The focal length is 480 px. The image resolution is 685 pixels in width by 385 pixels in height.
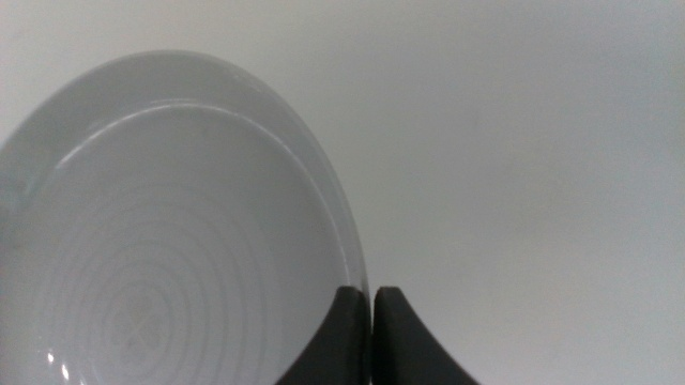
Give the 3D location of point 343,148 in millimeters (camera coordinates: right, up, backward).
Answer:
(4, 27, -281)

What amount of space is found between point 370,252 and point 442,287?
4.1 centimetres

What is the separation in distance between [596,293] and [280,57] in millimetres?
224

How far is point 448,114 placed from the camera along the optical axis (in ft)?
0.894

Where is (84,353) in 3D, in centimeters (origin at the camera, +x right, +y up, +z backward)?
(-8.7, -5.5, -16.9)

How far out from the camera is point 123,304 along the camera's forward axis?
167mm

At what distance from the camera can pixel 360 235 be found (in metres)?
0.264

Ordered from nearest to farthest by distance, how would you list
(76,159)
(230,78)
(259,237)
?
(259,237), (76,159), (230,78)

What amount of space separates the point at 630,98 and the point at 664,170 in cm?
4.1

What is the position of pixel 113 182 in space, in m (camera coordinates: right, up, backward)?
(-0.080, 0.005, -0.176)

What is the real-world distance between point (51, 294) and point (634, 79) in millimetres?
290

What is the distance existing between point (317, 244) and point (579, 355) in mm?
148

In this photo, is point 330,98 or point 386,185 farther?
point 330,98

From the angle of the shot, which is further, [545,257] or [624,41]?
[624,41]

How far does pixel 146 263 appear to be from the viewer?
0.167 metres

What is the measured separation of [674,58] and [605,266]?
0.120m

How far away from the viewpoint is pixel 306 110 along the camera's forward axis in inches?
11.60

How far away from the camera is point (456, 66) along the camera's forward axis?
0.918ft

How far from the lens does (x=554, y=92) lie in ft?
0.864

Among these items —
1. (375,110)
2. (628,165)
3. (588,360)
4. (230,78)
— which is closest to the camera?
(588,360)

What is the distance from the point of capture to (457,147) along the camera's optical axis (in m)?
0.266

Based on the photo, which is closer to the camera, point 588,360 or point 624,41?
point 588,360

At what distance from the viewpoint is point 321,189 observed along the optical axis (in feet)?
0.908
